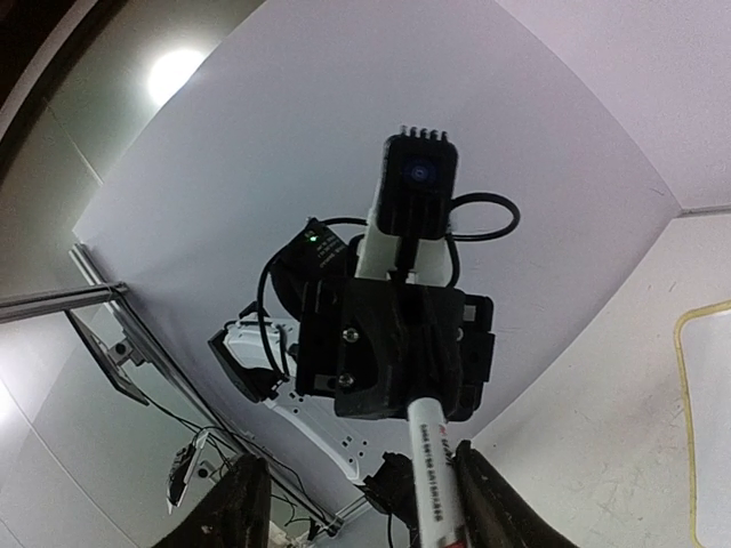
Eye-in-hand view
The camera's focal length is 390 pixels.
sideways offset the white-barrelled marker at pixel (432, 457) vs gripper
right 1.6 centimetres

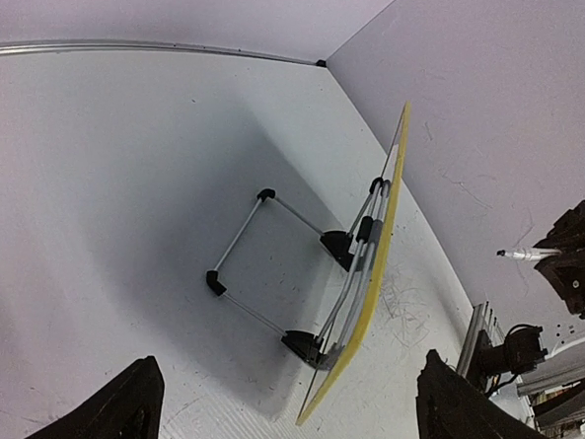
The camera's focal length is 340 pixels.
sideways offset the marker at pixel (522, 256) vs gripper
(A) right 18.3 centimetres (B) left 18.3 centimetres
A

